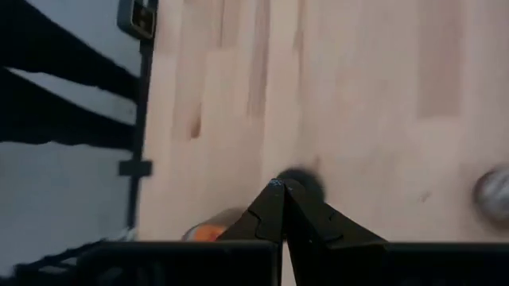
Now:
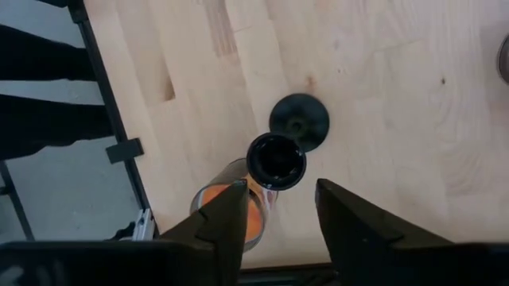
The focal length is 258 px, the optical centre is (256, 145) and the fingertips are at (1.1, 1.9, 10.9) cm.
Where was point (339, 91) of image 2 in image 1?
[339, 176]
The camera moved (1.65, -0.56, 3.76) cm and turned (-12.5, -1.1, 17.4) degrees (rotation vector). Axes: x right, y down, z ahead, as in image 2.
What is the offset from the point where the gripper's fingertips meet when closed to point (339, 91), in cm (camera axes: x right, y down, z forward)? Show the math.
Same point in image 1: (339, 176)
Lens distortion: small
Without the rotation = (339, 176) rotated by (12.5, 1.1, -17.4) degrees = (342, 93)
Parallax in x = 342 - 339 = 3 px, too small to triangulate
Depth ≈ 28.2 cm
Right of the camera = (x - centre x) * depth / focal length = (339 - 256) * 28.2 / 258 = 9.1 cm
Down from the camera = (y - centre y) * depth / focal length = (91 - 145) * 28.2 / 258 = -5.9 cm
Offset = (right, down, depth) - fingertips = (9.1, -5.9, 28.2) - (1.1, 1.9, 10.9) = (8.0, -7.8, 17.3) cm
Would closing now pinch that exact spot? no
